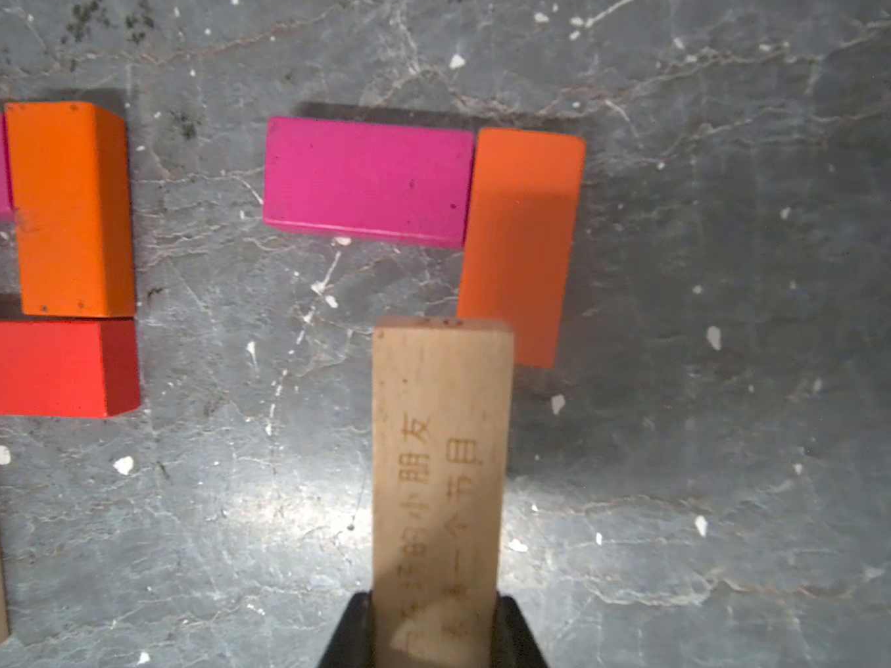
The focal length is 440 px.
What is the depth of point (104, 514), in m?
0.17
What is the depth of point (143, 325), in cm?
15.4
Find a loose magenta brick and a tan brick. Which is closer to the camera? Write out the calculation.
Loose magenta brick: pixel (369, 180), depth: about 12.8 cm
Tan brick: pixel (440, 446), depth: about 8.2 cm
Comparison: 8.2 < 12.8
Closer: tan brick
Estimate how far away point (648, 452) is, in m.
0.14
